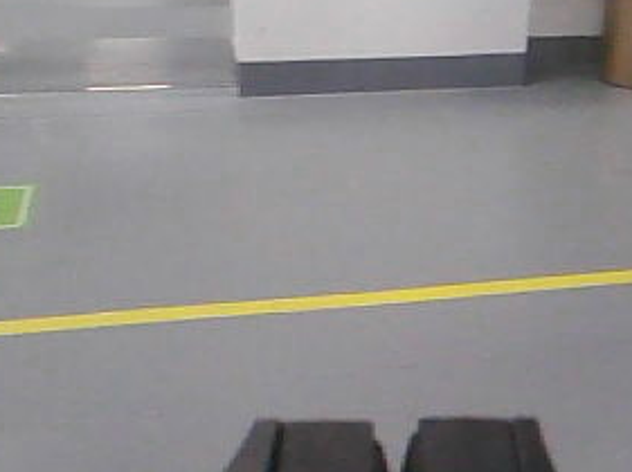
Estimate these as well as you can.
> Say the depth of the spot at (x=414, y=194).
[A] 269 cm
[B] 190 cm
[C] 382 cm
A
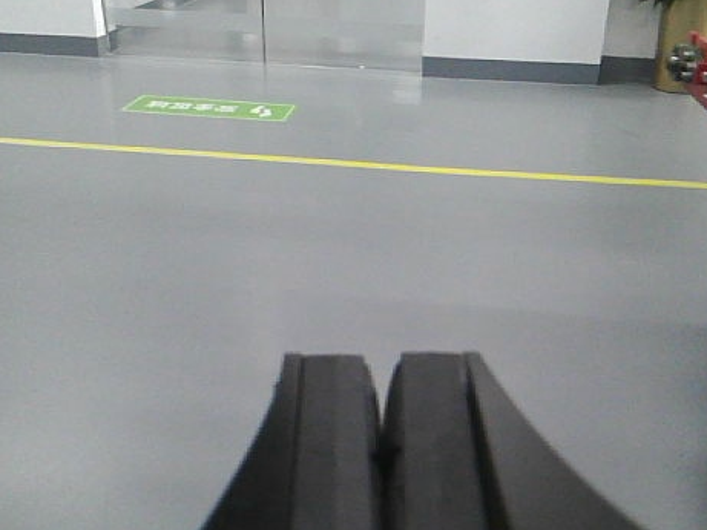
> Say the depth of the spot at (x=275, y=183).
[A] 184 cm
[B] 265 cm
B
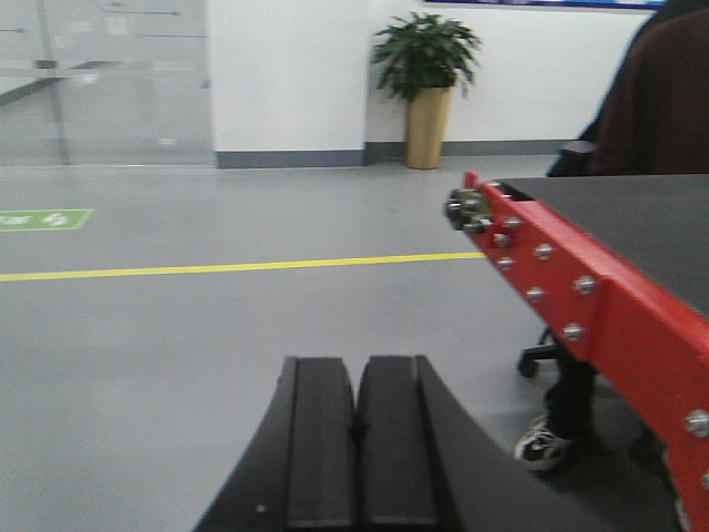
> Say the depth of the spot at (x=645, y=161).
[A] 66 cm
[B] 115 cm
[C] 199 cm
B
